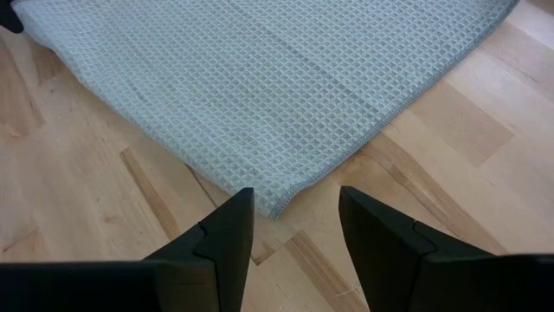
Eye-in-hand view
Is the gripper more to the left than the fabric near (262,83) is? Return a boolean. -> false
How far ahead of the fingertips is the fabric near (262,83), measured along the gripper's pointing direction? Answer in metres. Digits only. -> 0.172
